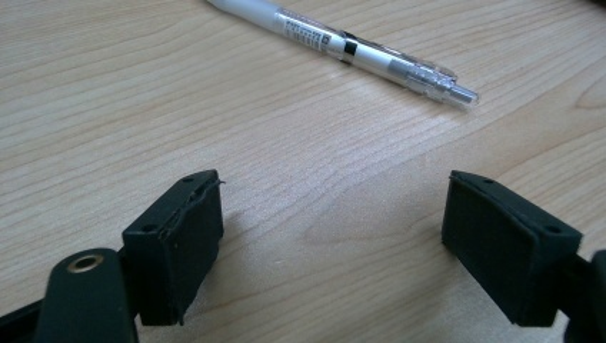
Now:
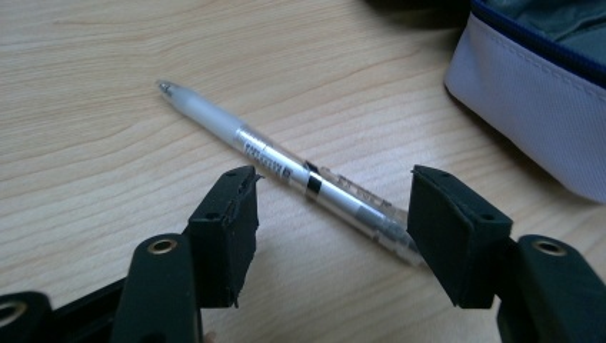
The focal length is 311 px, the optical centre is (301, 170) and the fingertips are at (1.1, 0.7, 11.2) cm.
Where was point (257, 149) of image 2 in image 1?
[297, 24]
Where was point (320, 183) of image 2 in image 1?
[356, 46]
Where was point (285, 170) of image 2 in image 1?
[323, 38]
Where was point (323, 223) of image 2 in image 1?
[358, 82]
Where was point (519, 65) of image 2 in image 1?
out of view
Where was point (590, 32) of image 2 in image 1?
out of view
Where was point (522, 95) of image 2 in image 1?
out of view
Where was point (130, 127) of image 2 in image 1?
[176, 24]
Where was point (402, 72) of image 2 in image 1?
out of view
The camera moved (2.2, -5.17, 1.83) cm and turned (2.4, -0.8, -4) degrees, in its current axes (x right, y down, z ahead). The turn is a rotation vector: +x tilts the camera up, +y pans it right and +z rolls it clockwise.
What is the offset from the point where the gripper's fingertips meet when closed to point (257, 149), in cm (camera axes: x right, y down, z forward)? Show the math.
In image 1: (297, 24)
Lens distortion: small
Without the rotation = (297, 24) rotated by (-2.4, 0.8, 4) degrees = (311, 40)
Parallax in y = 40 − 149 = -109 px
Pixels from centre = 40 − 170 = -130 px
Depth = (focal length × move down − pixels from centre × move ahead) ÷ parallax = (311 × (-5.17) − (-130) × 1.83) ÷ (-109) = (-1607.87 − (-237.9)) ÷ (-109) = -1369.97 ÷ (-109) = 12.6 cm
Right of the camera = (x − centre x) × depth ÷ focal length = (257 − 301) × 12.6 ÷ 311 = -1.8 cm
Down from the camera = (y − centre y) × depth ÷ focal length = (149 − 170) × 12.6 ÷ 311 = -0.9 cm
Offset = (right, down, depth) − fingertips = (-1.8, -0.9, 12.6) − (1.1, 0.7, 11.2) = (-2.9, -1.6, 1.4) cm
If I closed now, would that point be between the fingertips? no
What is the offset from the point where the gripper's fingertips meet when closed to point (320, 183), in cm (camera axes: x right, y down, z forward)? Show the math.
In image 1: (356, 46)
Lens distortion: small
Without the rotation = (356, 46) rotated by (-2.4, 0.8, 4) degrees = (368, 65)
Parallax in y = 65 − 183 = -118 px
Pixels from centre = 65 − 170 = -105 px
Depth = (focal length × move down − pixels from centre × move ahead) ÷ parallax = (311 × (-5.17) − (-105) × 1.83) ÷ (-118) = (-1607.87 − (-192.15)) ÷ (-118) = -1415.72 ÷ (-118) = 12.0 cm
Right of the camera = (x − centre x) × depth ÷ focal length = (320 − 301) × 12.0 ÷ 311 = 0.7 cm
Down from the camera = (y − centre y) × depth ÷ focal length = (183 − 170) × 12.0 ÷ 311 = 0.5 cm
Offset = (right, down, depth) − fingertips = (0.7, 0.5, 12.0) − (1.1, 0.7, 11.2) = (-0.4, -0.2, 0.8) cm
If I closed now, would that point be between the fingertips? maybe
